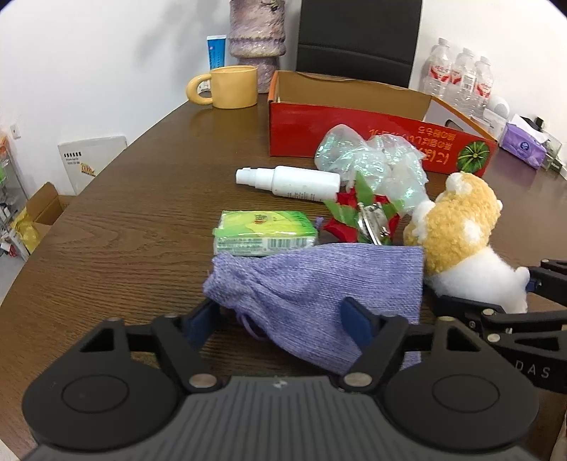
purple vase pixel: (257,35)
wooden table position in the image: (141,230)
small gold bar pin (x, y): Not found.
